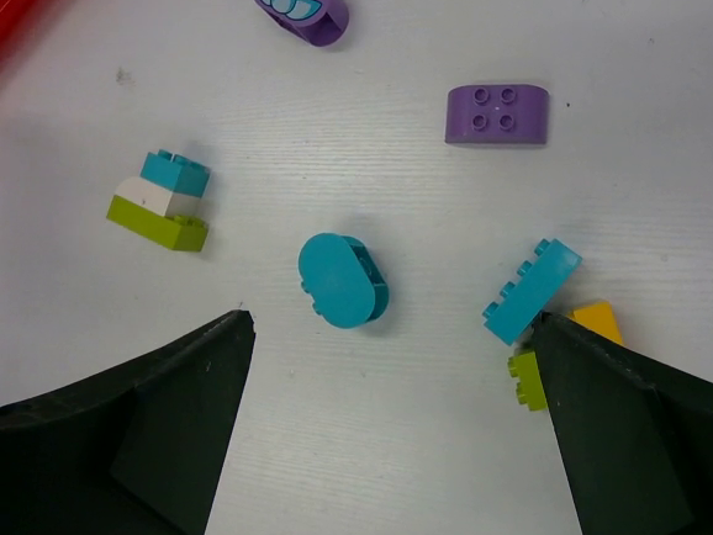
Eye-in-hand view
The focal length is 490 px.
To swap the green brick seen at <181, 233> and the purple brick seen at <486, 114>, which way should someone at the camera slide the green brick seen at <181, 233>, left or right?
right

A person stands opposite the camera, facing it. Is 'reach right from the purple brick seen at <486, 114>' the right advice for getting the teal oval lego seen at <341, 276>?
yes

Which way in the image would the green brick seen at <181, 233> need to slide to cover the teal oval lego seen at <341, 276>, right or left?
right

